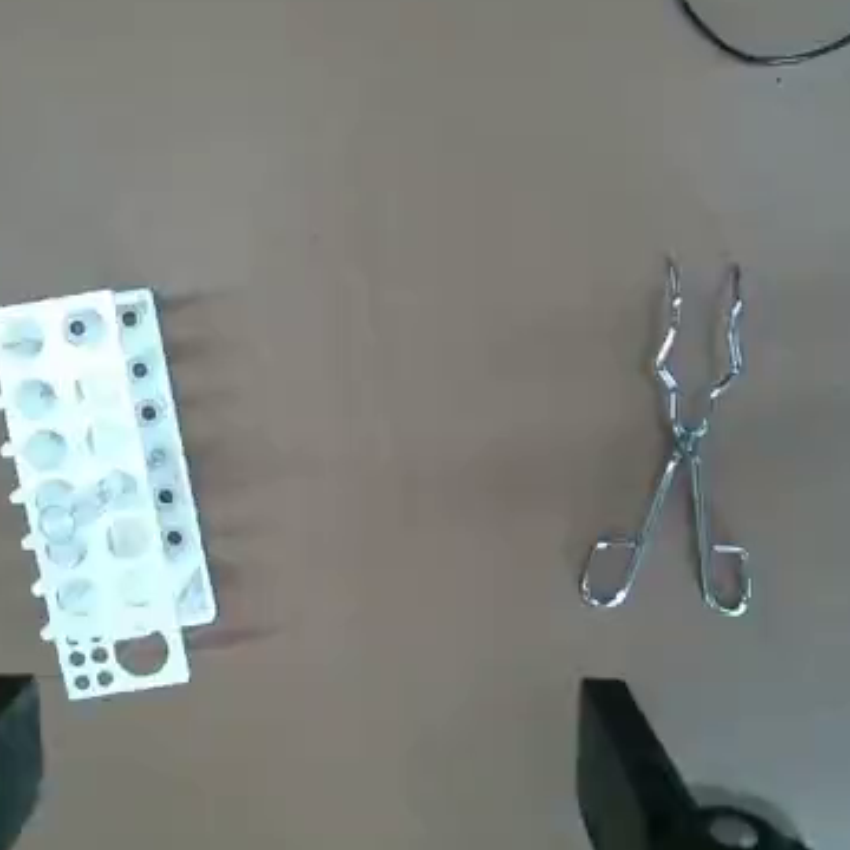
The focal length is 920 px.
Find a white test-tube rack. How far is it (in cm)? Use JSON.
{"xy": [100, 492], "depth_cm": 49.7}
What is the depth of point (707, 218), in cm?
57.0
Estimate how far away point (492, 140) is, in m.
0.565
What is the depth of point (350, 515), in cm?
59.5
